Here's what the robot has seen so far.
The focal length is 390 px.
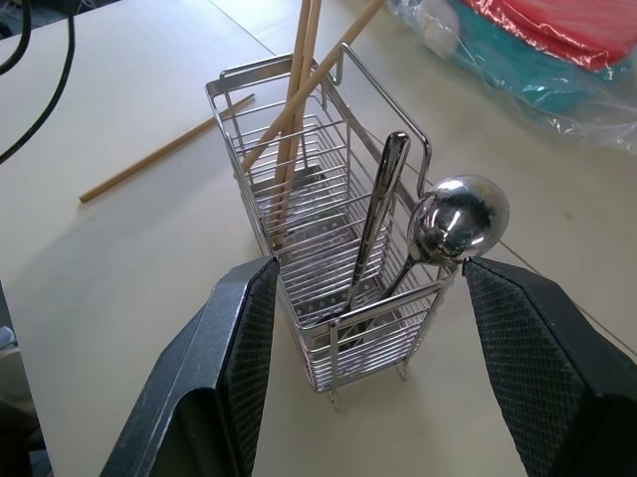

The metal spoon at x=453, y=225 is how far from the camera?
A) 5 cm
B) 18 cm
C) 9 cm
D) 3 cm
B
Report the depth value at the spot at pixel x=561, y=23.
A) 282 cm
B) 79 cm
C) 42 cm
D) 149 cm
C
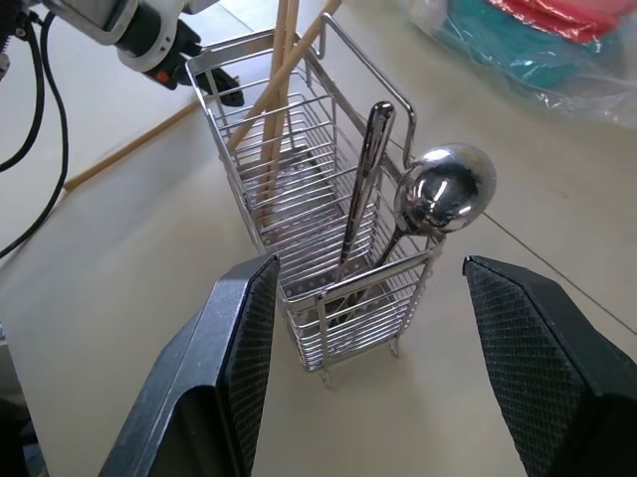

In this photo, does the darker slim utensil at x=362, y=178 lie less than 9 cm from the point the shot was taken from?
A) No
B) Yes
A
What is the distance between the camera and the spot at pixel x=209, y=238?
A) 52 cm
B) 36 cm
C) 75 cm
B
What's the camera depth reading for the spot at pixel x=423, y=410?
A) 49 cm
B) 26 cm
B
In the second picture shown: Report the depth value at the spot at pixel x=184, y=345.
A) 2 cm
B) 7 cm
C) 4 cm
B
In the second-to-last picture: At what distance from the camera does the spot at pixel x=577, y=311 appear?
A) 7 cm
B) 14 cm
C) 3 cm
A
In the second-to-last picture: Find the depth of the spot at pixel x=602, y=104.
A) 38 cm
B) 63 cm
A
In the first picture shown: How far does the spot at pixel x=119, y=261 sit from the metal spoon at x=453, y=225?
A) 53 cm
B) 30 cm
B
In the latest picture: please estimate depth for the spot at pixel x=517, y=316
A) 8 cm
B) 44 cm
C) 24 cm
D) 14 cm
A
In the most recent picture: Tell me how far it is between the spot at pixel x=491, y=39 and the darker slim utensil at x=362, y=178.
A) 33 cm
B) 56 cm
A
